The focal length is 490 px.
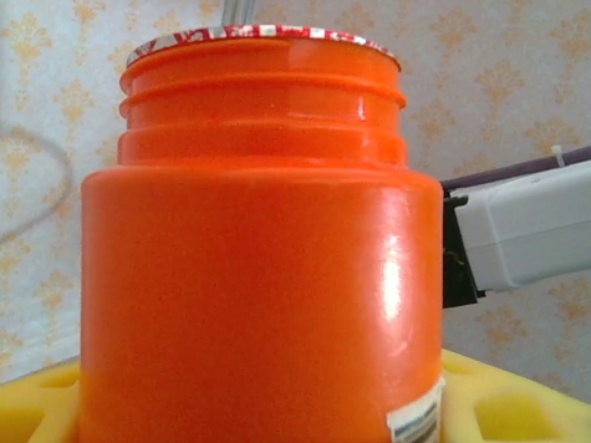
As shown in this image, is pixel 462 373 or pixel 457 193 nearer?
pixel 462 373

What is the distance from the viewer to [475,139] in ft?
2.14

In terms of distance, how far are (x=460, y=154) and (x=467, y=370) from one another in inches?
24.65

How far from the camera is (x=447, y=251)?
268 mm

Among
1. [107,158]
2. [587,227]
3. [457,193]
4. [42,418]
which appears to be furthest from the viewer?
[107,158]

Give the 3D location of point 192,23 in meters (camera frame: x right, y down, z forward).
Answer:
(-0.157, -0.302, 0.718)

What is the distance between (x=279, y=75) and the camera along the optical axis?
0.06 m

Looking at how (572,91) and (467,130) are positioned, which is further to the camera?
(467,130)

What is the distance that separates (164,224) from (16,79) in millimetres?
568

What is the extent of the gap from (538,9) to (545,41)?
41 millimetres

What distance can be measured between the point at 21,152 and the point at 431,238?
0.58m

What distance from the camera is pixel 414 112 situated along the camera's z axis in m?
0.69

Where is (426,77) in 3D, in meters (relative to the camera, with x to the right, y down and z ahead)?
(0.178, -0.197, 0.673)

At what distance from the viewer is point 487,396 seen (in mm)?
70

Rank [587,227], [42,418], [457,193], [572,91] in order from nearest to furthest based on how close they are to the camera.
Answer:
[42,418] < [587,227] < [457,193] < [572,91]

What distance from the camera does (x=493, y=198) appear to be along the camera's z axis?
0.863 feet

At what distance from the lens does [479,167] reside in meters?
0.65

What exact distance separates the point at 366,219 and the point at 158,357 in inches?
1.05

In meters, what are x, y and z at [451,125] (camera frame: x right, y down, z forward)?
(0.207, -0.130, 0.665)

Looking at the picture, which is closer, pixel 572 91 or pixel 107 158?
pixel 572 91

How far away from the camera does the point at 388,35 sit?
689 mm

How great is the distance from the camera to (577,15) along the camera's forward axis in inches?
23.05
